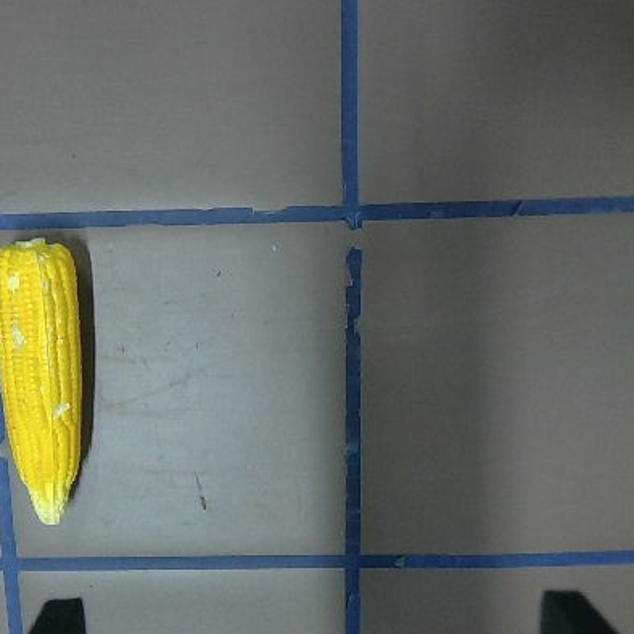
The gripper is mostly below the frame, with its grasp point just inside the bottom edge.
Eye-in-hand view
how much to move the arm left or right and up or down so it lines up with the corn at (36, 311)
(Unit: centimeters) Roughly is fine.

Left 14 cm, up 5 cm.

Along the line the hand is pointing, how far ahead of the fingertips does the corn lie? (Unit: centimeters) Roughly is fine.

About 29 cm.

